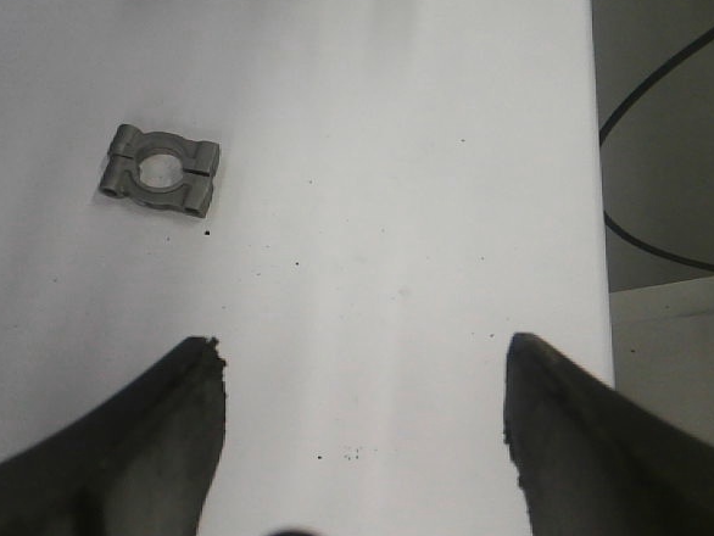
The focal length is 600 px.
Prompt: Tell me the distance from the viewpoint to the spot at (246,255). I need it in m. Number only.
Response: 0.302

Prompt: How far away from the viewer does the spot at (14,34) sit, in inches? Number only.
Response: 13.0

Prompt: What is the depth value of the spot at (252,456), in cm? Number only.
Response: 27.0

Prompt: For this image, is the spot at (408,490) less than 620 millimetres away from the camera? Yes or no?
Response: yes

